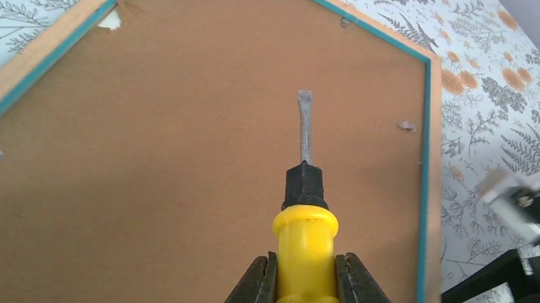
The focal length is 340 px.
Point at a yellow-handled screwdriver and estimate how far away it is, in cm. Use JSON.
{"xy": [304, 250], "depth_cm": 8.7}
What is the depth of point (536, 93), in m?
0.515
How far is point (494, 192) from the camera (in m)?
0.201
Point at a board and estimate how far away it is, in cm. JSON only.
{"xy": [201, 144], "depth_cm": 24.7}
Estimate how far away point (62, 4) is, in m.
0.270
